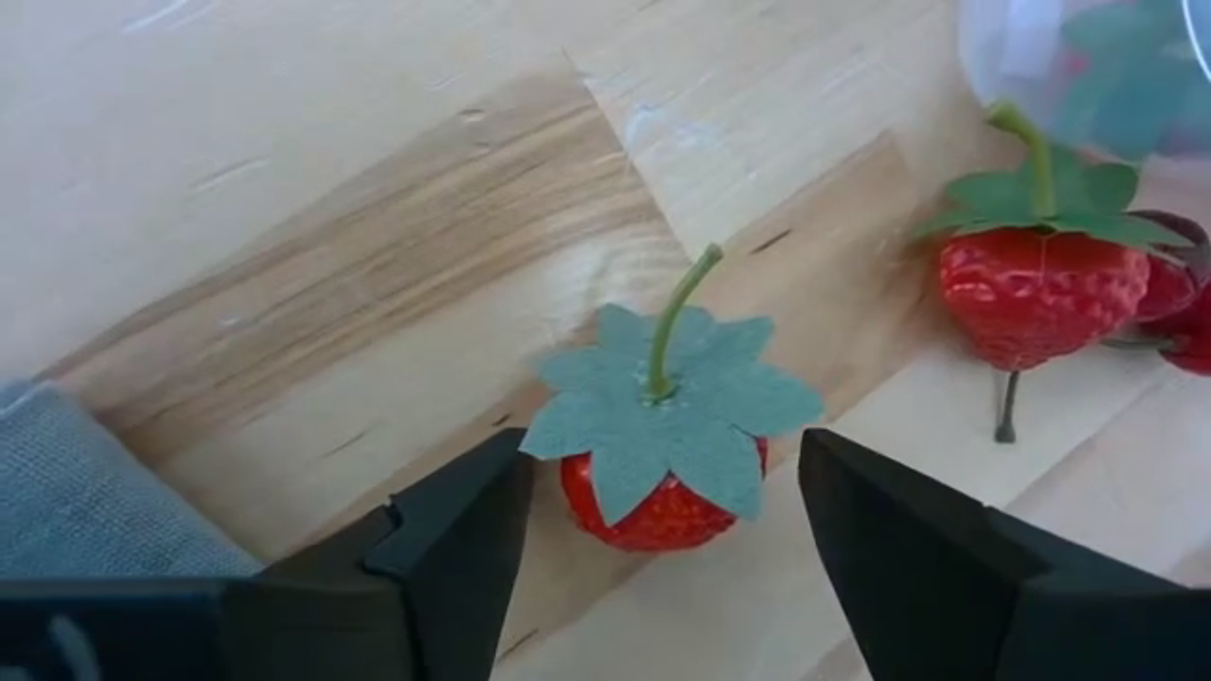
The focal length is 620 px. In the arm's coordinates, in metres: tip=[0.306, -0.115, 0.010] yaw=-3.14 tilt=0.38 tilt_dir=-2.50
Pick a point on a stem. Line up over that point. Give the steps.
Stem: at (1007, 120)
Spot straight below the gripper: (667, 453)
Gap right in the image ≈ 0.056 m
Gap up in the image ≈ 0.058 m
Image right, in the arm's axes = (cos(yaw), sin(yaw)) = (cos(-3.14), sin(-3.14)) = (-1.000, -0.002)
Image up, in the arm's axes = (-sin(yaw), cos(yaw)) = (0.002, -1.000)
Move = gap right × image right + gap up × image up = 0.056 × (-1.000, -0.002) + 0.058 × (0.002, -1.000) = (-0.056, -0.058) m
Target = tip + move = (0.306, -0.115) + (-0.056, -0.058) = (0.250, -0.173) m
Length of the move = √((-0.056)² + (-0.058)²) = 0.081 m
Lined up to begin with (within 0.02 m)? 0.081 ≥ 0.02, so no
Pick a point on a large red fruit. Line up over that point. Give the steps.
Large red fruit: at (1045, 290)
Spot straight below the gripper: (667, 453)
Gap right in the image ≈ 0.062 m
Gap up in the image ≈ 0.029 m
Image right, in the arm's axes = (cos(yaw), sin(yaw)) = (cos(-3.14), sin(-3.14)) = (-1.000, -0.002)
Image up, in the arm's axes = (-sin(yaw), cos(yaw)) = (0.002, -1.000)
Move = gap right × image right + gap up × image up = 0.062 × (-1.000, -0.002) + 0.029 × (0.002, -1.000) = (-0.062, -0.029) m
Target = tip + move = (0.306, -0.115) + (-0.062, -0.029) = (0.244, -0.144) m
Length of the move = √((-0.062)² + (-0.029)²) = 0.068 m
Lined up to begin with (within 0.02 m)? 0.068 ≥ 0.02, so no
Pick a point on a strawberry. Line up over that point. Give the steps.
Strawberry: at (1045, 252)
Spot straight below the gripper: (667, 453)
Gap right in the image ≈ 0.062 m
Gap up in the image ≈ 0.035 m
Image right, in the arm's axes = (cos(yaw), sin(yaw)) = (cos(-3.14), sin(-3.14)) = (-1.000, -0.002)
Image up, in the arm's axes = (-sin(yaw), cos(yaw)) = (0.002, -1.000)
Move = gap right × image right + gap up × image up = 0.062 × (-1.000, -0.002) + 0.035 × (0.002, -1.000) = (-0.062, -0.035) m
Target = tip + move = (0.306, -0.115) + (-0.062, -0.035) = (0.244, -0.150) m
Length of the move = √((-0.062)² + (-0.035)²) = 0.071 m
Lined up to begin with (within 0.02 m)? 0.071 ≥ 0.02, so no
